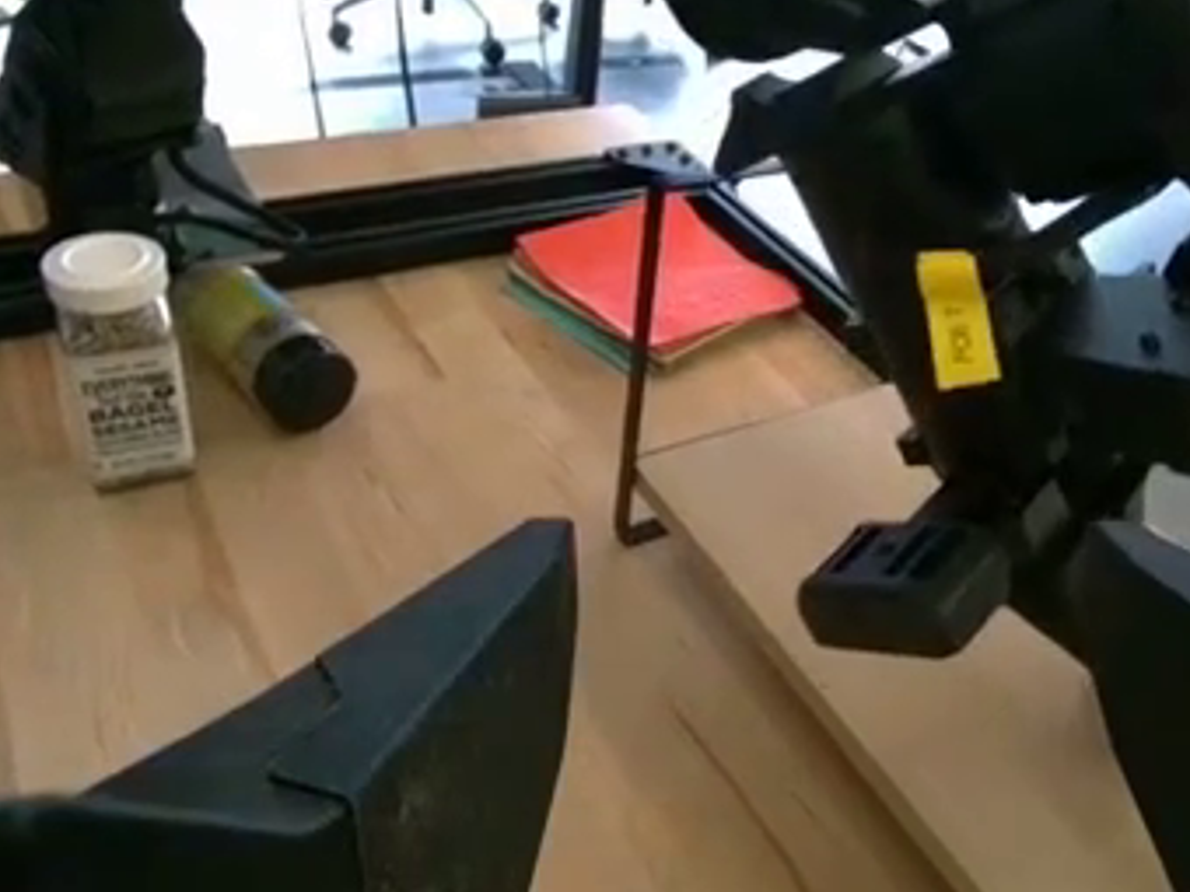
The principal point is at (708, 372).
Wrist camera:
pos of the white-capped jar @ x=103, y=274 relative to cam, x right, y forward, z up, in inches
(-9.8, 17.6, 1.5)
